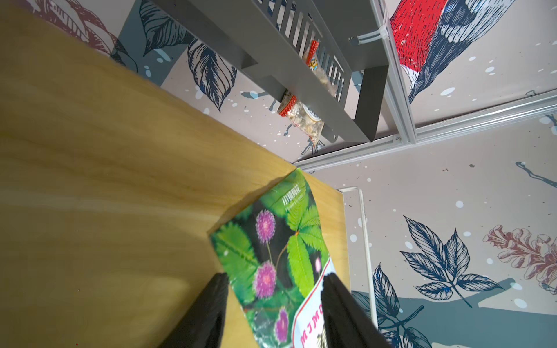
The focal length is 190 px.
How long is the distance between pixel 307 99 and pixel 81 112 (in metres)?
0.165

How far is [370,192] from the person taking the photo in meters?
0.663

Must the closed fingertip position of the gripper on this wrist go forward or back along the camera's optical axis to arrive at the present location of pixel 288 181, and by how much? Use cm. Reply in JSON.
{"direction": "forward", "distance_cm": 6.2}

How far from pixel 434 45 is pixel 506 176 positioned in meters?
0.373

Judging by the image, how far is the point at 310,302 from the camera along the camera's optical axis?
0.146 m

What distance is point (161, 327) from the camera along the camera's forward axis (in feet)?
0.248

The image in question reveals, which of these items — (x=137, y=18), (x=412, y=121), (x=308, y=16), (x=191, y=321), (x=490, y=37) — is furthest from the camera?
(x=412, y=121)

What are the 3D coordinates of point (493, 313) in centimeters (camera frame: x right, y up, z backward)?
(49.8, -30.8, -44.6)

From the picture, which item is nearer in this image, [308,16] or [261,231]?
[261,231]

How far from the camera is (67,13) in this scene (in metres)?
0.278

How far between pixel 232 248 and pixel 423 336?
68.9 cm

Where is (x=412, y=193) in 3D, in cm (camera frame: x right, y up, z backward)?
(41.3, -6.7, -58.6)

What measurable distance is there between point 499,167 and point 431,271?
29.6cm

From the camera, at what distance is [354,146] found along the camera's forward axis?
2.304ft

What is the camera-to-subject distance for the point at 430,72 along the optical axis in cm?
40.5

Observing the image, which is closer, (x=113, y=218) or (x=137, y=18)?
(x=113, y=218)

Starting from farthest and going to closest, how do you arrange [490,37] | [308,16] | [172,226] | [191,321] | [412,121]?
[412,121]
[490,37]
[308,16]
[172,226]
[191,321]

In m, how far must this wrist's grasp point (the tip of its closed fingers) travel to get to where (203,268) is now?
0.035

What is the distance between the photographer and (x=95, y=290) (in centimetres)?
6.4

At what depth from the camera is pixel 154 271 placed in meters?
0.077

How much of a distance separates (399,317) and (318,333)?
0.588 metres

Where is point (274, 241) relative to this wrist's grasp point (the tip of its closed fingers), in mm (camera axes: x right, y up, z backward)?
(-1, 6, -35)

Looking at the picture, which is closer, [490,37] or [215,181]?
[215,181]

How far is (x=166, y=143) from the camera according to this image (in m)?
0.090

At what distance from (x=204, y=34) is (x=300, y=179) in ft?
0.414

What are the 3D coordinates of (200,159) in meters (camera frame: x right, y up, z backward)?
(-0.039, 0.005, -0.103)

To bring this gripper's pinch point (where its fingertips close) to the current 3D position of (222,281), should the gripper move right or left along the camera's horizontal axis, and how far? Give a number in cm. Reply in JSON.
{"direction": "left", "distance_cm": 2.4}
